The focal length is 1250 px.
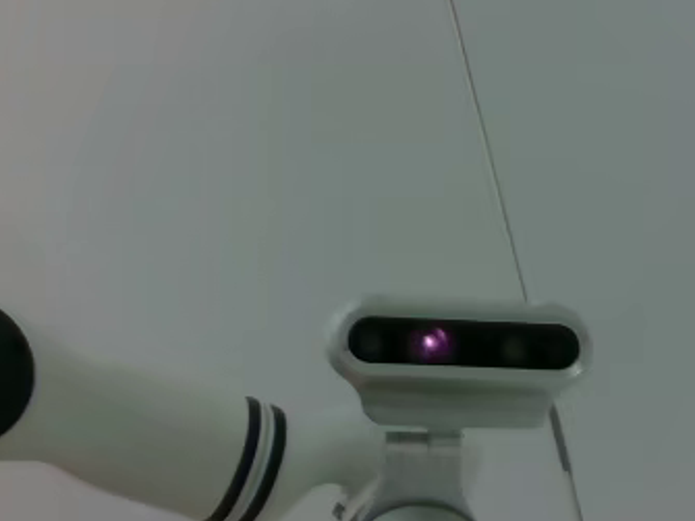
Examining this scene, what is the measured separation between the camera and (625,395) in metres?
0.769

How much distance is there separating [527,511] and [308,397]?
0.503 feet

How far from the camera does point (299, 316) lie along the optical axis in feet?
2.542

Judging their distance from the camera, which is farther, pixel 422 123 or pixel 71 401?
pixel 422 123

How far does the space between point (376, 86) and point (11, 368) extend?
0.384 metres

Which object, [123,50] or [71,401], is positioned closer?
[71,401]

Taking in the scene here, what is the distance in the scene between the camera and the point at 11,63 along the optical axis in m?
0.790

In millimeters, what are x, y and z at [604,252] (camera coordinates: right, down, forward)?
(160, -5, 774)

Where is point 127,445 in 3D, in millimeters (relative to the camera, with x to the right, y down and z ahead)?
(-82, 70, 481)

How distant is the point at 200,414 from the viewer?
49.6cm

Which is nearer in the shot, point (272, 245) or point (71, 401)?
point (71, 401)

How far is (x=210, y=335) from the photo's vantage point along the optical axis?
2.543 feet

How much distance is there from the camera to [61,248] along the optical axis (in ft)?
2.561

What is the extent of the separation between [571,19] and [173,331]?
1.026 feet

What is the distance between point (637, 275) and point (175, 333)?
288 mm

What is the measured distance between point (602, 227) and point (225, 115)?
9.58 inches

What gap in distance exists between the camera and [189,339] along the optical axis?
775 mm

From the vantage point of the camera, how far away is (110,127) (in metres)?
0.785

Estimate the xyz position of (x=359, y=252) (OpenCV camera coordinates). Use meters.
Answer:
(0.008, -0.005, 0.777)

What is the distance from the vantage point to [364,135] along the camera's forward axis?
78.2 cm

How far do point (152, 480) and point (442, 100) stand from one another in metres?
0.371
